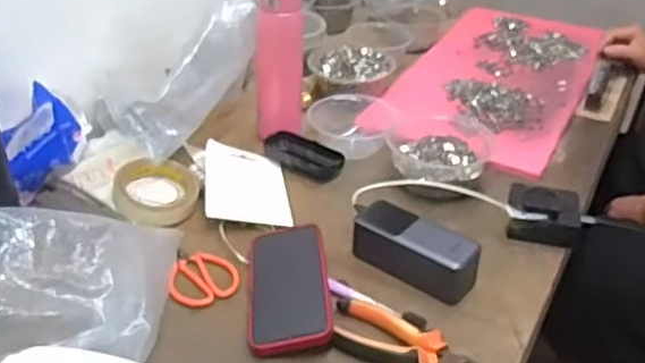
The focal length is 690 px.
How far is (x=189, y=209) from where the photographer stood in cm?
79.1

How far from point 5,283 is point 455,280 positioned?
42.4 centimetres

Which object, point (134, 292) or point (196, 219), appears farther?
point (196, 219)

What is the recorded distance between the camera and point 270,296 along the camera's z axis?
0.686 meters

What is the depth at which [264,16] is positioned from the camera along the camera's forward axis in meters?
0.867

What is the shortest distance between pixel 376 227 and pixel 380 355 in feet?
0.464

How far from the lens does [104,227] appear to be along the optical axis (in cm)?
68.4

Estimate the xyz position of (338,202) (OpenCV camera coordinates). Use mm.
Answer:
(18, 24, 823)

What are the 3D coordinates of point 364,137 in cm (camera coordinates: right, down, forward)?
(5.6, -6.0, 93.3)

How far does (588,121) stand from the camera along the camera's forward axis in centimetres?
101.2

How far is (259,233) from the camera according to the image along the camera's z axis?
772 mm

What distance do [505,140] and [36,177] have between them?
1.982 ft

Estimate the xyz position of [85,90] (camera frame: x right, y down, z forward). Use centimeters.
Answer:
(-31.5, -12.1, 89.9)

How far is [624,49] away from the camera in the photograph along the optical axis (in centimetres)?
114.2

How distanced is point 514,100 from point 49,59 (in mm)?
653

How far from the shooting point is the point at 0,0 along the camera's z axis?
766mm

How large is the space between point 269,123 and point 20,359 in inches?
19.06

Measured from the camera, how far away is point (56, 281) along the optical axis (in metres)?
0.641

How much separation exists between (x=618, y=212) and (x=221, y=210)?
63.1 centimetres
